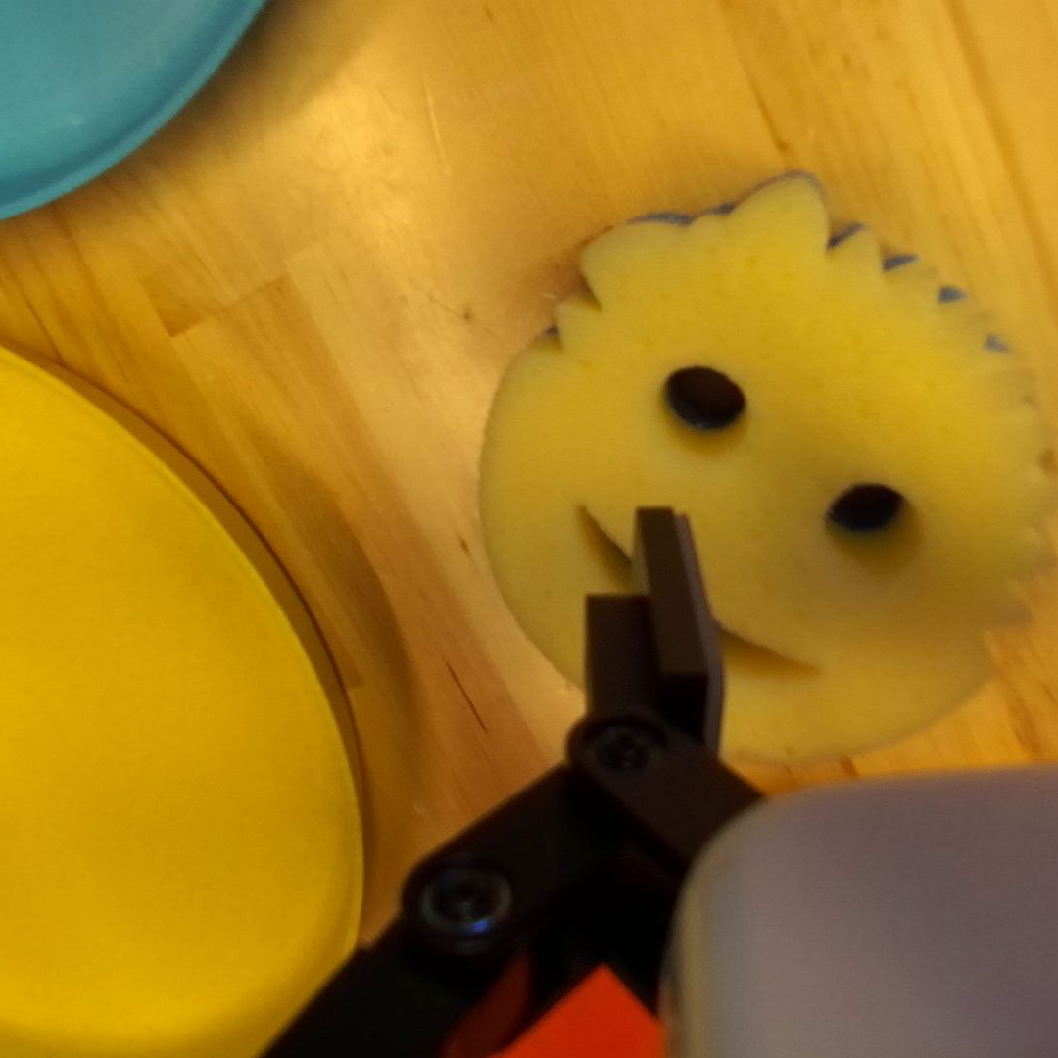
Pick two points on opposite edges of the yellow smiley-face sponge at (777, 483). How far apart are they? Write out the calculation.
Real size ≈ 9.5 cm
Edge pixels: (544, 334), (999, 625)
Apparent size = √((999 − 544)² + (625 − 334)²) = 540 px
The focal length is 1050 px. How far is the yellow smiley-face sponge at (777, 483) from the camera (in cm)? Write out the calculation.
Depth = focal length × real size / apparent size = 1050 × 9.5 / 540 = 18.5 cm
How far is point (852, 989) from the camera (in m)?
0.066
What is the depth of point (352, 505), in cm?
24.6
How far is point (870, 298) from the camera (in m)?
0.168
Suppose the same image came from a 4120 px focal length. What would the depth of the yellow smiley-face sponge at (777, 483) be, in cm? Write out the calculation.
Depth = focal length × real size / apparent size = 4120 × 9.5 / 540 = 72.5 cm
